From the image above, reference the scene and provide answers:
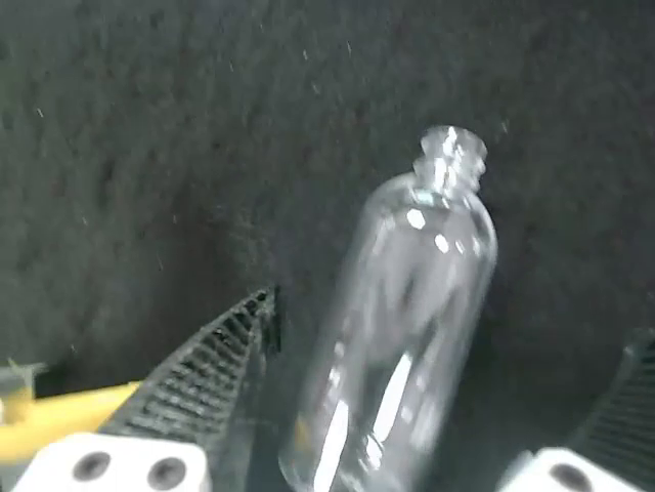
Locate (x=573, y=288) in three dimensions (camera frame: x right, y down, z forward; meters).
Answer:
(0.081, 0.015, 0.150)

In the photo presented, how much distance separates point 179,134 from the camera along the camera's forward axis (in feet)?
0.662

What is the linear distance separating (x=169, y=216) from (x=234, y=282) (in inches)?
1.67

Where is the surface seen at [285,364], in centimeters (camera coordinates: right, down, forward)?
(-1.4, 4.6, 17.5)

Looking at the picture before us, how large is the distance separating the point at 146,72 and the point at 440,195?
0.143 meters

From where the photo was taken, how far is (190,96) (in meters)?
0.202

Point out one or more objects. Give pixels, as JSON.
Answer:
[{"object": "clear uncapped bottle", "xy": [408, 278]}]

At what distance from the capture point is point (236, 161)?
0.192 metres

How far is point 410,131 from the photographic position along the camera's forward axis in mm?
172

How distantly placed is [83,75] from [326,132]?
0.126 meters

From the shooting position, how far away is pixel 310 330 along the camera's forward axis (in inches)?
6.83

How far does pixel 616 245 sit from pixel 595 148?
33mm

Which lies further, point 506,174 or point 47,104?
point 47,104

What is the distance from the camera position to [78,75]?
22.1 centimetres

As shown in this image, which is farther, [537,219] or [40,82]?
[40,82]

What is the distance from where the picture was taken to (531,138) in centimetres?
16.0

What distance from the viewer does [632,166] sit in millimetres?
150
